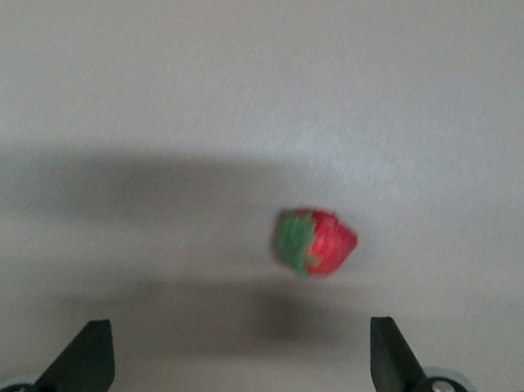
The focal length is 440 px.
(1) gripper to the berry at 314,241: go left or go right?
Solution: Right
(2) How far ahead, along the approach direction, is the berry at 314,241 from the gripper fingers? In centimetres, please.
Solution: 2.4 centimetres
